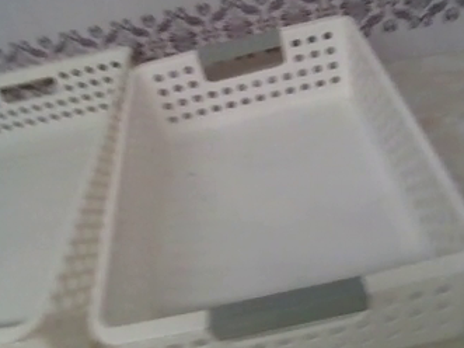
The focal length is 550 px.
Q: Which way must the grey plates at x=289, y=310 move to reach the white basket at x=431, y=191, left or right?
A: right
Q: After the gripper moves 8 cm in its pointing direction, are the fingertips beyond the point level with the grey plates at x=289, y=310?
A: no
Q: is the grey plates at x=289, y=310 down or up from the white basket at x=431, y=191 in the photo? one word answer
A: down
